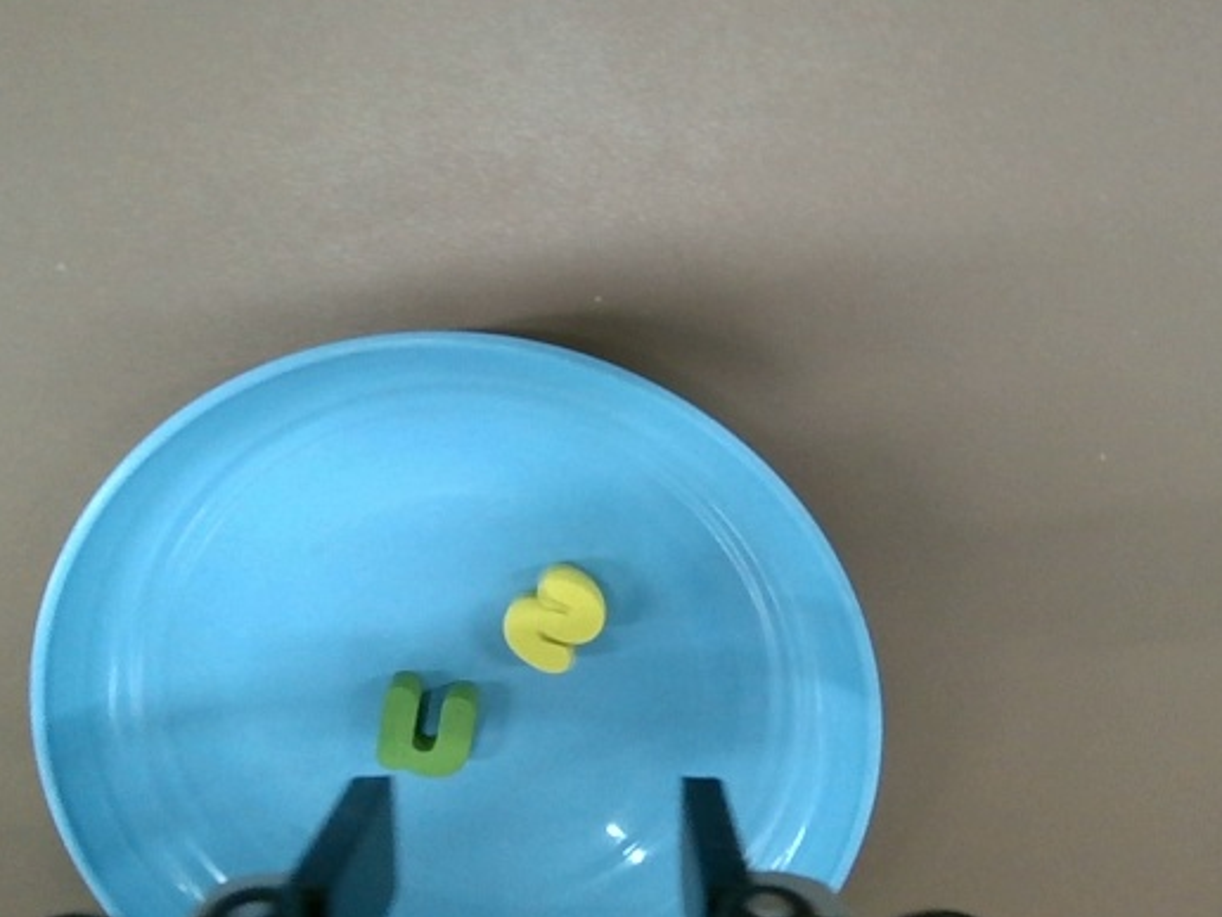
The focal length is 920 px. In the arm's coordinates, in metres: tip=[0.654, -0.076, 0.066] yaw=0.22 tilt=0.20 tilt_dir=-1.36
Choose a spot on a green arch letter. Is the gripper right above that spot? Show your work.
Green arch letter: at (427, 723)
Going straight down, the gripper lands at: (549, 663)
Error right in the picture ≈ -0.032 m
Error up in the picture ≈ -0.019 m
Picture right, in the arm's axes = (cos(yaw), sin(yaw)) = (cos(0.22), sin(0.22)) = (0.976, 0.218)
Picture up, in the arm's axes = (-sin(yaw), cos(yaw)) = (-0.218, 0.976)
Move = error right * picture right + error up * picture up = -0.032 * (0.976, 0.218) + (-0.019) * (-0.218, 0.976) = (-0.027, -0.026) m
Goal = tip + move = (0.654, -0.076) + (-0.027, -0.026) = (0.627, -0.102) m
Length of the move = sqrt((-0.027)^2 + (-0.026)^2) = 0.037 m
Lined up (within 0.02 m)? 0.037 >= 0.02, so no
